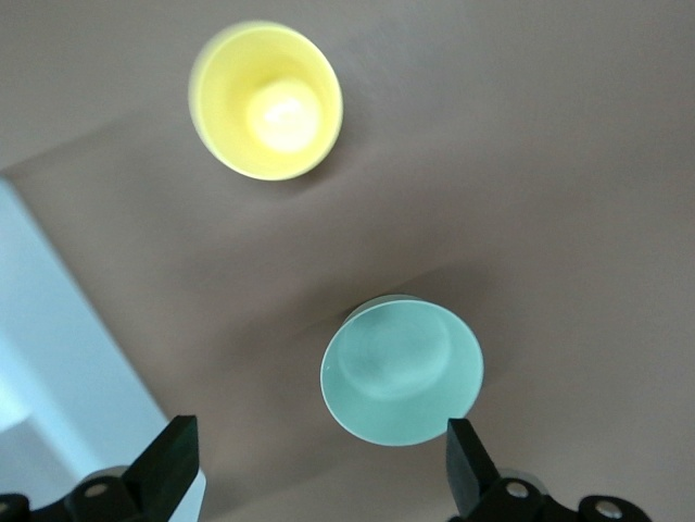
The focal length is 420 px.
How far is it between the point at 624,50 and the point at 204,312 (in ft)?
1.169

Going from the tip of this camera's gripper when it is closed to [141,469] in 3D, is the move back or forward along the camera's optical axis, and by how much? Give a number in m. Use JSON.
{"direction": "back", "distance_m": 0.049}

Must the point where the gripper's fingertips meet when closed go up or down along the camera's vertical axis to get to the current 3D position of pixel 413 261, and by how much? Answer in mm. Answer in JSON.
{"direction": "up", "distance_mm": 65}

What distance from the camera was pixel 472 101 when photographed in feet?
0.957

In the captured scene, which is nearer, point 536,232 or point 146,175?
point 146,175

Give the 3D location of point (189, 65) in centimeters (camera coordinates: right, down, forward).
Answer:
(-10.7, -13.3, 27.8)

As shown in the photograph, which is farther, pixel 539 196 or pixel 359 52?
pixel 539 196

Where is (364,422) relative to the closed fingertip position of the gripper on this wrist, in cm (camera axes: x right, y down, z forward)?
(2.1, 6.0, 16.4)

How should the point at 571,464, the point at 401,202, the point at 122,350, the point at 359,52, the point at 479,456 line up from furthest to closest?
the point at 571,464 → the point at 122,350 → the point at 401,202 → the point at 359,52 → the point at 479,456

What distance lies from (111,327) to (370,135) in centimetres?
25.0

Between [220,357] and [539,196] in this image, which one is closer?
[539,196]

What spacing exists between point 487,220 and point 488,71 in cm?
10.4

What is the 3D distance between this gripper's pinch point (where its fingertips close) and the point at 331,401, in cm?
15.6

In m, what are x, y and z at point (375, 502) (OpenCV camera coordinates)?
(0.023, 0.222, 0.392)

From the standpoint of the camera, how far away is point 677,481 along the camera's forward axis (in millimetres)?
398

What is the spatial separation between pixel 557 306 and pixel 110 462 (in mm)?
347

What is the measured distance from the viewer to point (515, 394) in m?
0.363

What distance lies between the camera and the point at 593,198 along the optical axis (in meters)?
0.315

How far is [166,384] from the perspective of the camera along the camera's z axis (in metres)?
0.347

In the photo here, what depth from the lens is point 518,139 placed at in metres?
0.301

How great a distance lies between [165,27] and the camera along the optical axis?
27.0 cm

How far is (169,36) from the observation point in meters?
0.272

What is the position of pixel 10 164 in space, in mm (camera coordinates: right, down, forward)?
(-237, -70, 291)

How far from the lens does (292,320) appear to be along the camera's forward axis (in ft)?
1.098

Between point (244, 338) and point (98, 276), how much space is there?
12.0cm

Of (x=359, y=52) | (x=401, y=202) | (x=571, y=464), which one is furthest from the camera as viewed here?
(x=571, y=464)

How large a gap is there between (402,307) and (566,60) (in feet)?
0.684
